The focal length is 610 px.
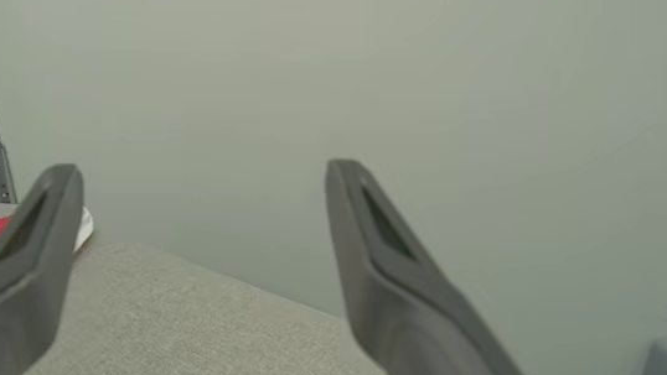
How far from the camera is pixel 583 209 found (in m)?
0.621

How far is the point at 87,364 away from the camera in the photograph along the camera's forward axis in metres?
0.355

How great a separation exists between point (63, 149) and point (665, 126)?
29.66 inches

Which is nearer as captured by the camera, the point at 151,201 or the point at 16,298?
the point at 16,298

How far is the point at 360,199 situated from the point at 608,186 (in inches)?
21.66

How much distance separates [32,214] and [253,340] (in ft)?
1.074

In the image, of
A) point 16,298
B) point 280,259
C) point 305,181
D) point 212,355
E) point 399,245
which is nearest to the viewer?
point 16,298

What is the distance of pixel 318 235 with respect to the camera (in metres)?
0.752

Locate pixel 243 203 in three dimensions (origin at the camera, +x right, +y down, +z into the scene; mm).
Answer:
(-114, 22, 786)

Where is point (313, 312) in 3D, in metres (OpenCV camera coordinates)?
(-0.016, 0.091, 0.463)

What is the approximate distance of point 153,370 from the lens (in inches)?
14.15

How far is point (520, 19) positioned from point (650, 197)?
0.186 m

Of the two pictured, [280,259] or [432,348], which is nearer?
[432,348]

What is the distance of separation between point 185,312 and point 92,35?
1.681 feet

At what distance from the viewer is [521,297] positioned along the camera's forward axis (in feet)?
2.239

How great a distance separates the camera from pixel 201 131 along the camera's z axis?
0.765m

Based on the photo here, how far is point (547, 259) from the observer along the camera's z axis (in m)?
0.654

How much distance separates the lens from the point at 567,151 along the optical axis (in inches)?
23.73

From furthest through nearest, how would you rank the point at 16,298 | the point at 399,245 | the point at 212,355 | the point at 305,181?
the point at 305,181
the point at 212,355
the point at 399,245
the point at 16,298

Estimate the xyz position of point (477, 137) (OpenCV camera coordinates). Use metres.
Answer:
(0.133, -0.049, 0.629)

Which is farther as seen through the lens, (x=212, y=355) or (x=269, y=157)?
(x=269, y=157)

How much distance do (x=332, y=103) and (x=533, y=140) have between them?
0.638 feet

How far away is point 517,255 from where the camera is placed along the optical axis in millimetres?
666
